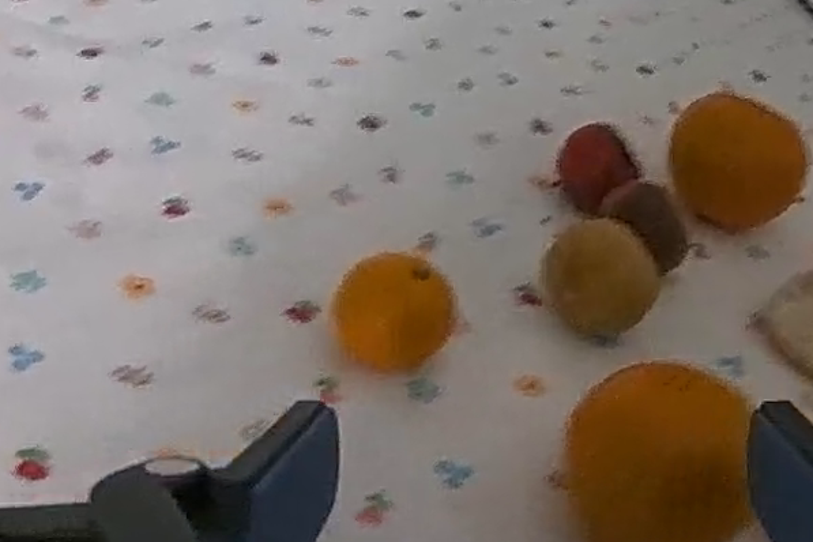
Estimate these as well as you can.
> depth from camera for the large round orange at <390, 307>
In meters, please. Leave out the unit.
0.202
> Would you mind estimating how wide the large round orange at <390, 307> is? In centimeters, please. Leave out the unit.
2.5
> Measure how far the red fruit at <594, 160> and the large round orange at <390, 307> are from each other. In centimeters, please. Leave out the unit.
9.5
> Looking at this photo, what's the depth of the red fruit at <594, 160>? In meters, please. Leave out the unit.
0.279
